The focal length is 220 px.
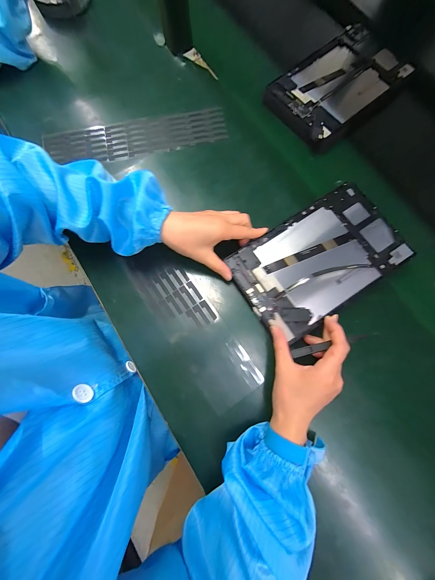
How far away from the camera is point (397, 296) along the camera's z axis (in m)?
0.332

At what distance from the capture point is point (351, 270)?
31.4 cm

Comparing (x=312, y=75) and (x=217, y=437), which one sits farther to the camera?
(x=312, y=75)

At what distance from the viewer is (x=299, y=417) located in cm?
25.5

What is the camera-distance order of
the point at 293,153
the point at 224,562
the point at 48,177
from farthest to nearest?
1. the point at 293,153
2. the point at 48,177
3. the point at 224,562

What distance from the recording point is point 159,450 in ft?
1.271

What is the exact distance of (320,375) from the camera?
25.2 cm

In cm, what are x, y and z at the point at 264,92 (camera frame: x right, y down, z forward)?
(8.4, -35.1, 38.4)

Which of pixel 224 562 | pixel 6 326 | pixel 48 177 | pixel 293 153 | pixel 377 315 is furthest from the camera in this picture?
pixel 293 153

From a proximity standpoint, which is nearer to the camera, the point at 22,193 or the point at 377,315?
the point at 22,193

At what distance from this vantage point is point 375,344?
31.3 centimetres

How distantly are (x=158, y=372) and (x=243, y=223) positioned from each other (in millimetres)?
248

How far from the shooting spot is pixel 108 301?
1.097ft

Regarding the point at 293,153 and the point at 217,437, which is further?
the point at 293,153

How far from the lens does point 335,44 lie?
40.0 centimetres

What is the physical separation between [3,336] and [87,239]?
0.543ft

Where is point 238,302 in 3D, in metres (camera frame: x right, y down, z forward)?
(0.031, 0.020, 0.331)

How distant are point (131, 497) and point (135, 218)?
29.2 cm

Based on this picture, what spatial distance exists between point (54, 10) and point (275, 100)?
532 millimetres

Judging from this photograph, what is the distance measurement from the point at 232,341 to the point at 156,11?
2.937ft

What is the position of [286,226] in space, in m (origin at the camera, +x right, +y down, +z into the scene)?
(0.105, -0.098, 0.330)

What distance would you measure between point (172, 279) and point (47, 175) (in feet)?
0.653

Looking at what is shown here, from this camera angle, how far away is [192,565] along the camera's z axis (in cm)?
22.7
